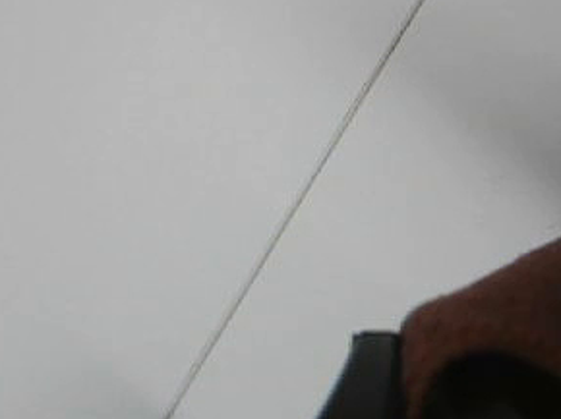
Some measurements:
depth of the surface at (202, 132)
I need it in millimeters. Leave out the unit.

544

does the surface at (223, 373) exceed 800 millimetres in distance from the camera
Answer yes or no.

No.

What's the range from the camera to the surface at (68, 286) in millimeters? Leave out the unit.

581

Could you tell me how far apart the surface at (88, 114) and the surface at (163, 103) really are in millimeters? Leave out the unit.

58

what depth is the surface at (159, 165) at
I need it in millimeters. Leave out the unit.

557

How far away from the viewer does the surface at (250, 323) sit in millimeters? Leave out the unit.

506

